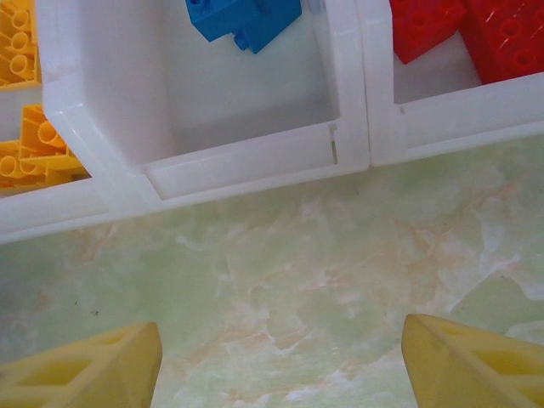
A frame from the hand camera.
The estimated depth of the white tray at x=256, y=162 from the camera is 15.7 centimeters.
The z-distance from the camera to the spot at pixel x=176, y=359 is 19.5 centimeters.
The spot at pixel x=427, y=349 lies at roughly 7.9 centimeters from the camera.
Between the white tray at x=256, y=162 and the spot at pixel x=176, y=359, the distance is 12.8 centimeters.
